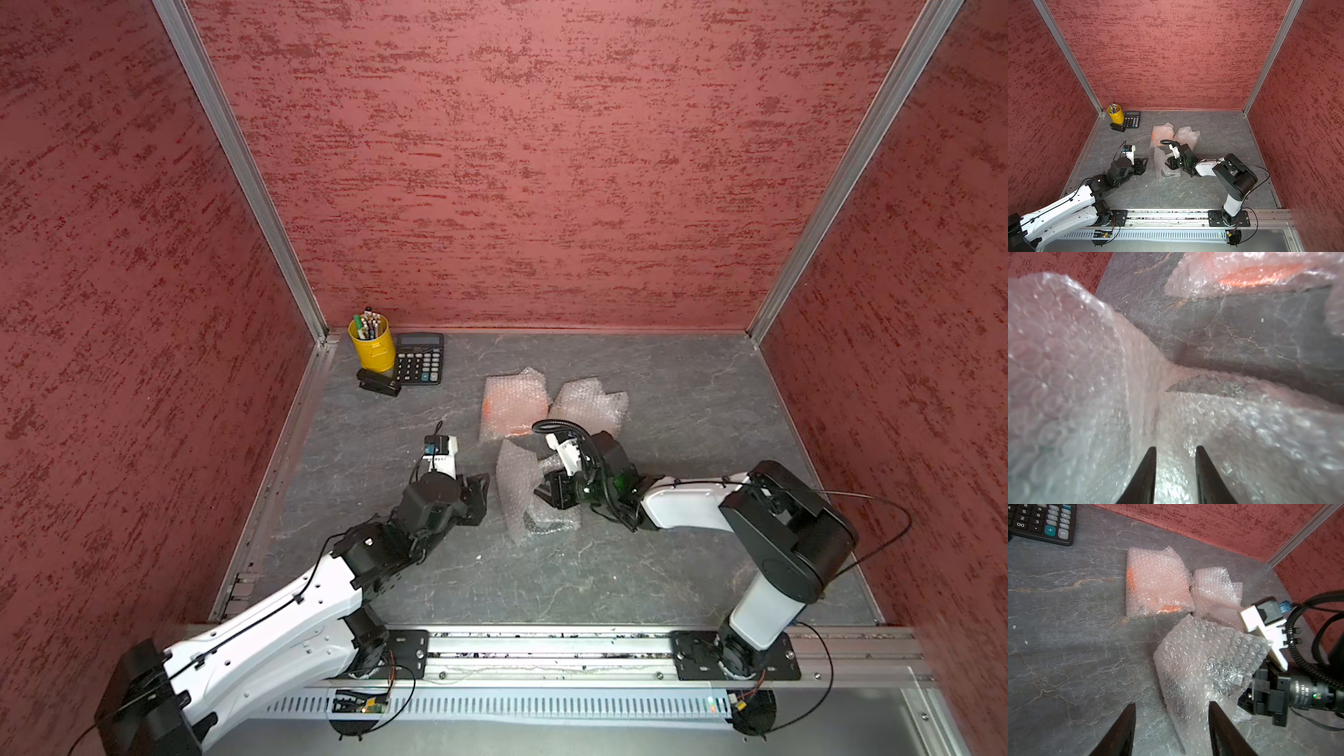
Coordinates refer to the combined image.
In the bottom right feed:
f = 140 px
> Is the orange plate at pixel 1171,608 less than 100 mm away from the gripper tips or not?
No
